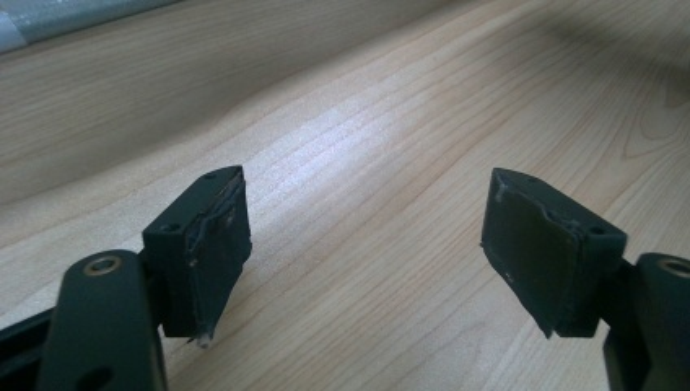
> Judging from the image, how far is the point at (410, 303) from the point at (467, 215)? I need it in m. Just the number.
0.05
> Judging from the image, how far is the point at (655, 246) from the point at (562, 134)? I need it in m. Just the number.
0.07
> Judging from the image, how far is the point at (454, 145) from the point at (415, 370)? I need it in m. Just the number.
0.10
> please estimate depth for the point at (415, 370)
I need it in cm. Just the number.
12
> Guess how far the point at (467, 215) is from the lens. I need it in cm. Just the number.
15
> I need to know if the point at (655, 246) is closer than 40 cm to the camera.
Yes
